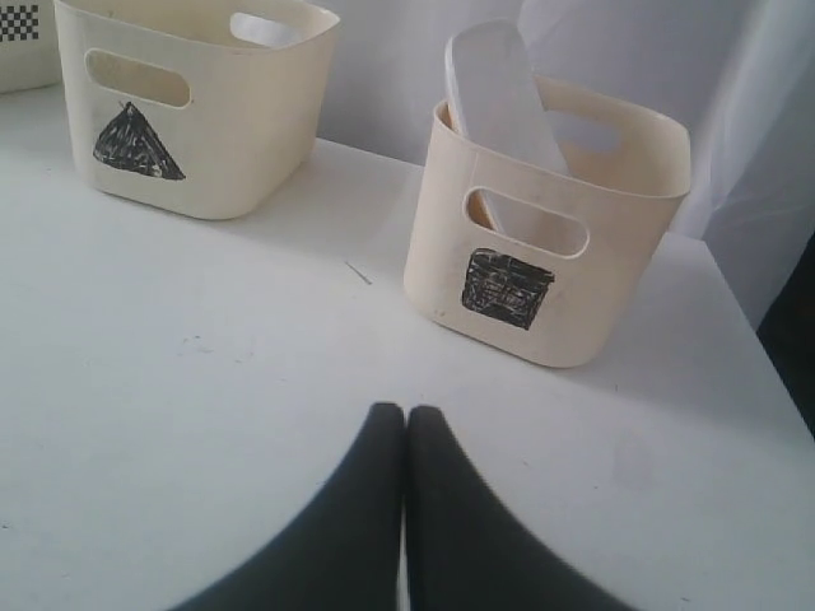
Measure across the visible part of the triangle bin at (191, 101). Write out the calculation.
Actual span: about 22.8 cm
Edge pixels: (68, 110), (320, 110)
Span in the image = 320 - 68 = 252 px
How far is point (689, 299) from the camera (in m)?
0.596
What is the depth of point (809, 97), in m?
0.676
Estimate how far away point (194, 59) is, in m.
0.435
